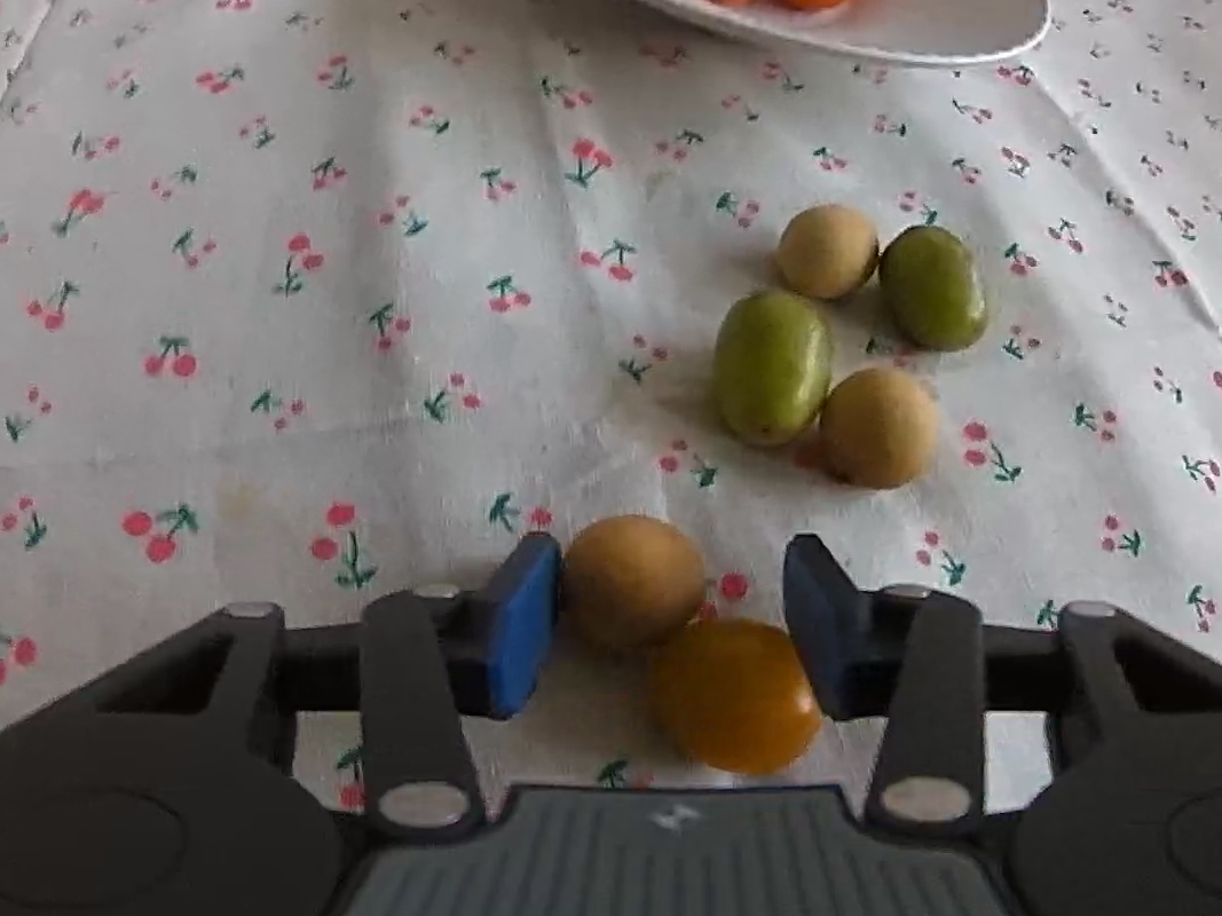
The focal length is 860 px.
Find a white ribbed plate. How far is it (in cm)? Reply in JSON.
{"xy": [915, 20], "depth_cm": 30.7}
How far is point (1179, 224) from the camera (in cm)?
29.1
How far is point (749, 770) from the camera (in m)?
0.141
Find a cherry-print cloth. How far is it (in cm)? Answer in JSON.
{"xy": [228, 226], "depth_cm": 20.9}
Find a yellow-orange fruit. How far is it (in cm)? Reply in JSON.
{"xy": [734, 692], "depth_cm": 14.0}
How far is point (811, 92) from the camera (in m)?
0.293
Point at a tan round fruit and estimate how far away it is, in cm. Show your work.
Location: (631, 583)
Opposite edges: (627, 514), (641, 654)
Span in pixels = √((641 − 627)² + (654 − 514)²) = 141 px
Actual span ≈ 2.7 cm
Distance from the camera = focal length × actual span / span in pixels = 860 × 2.7 / 141 = 16.5 cm
